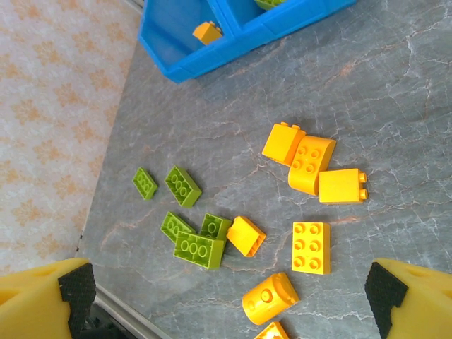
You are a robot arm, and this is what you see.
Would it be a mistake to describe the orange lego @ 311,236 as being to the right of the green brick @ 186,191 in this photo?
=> no
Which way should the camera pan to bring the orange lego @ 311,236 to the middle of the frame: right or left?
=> right
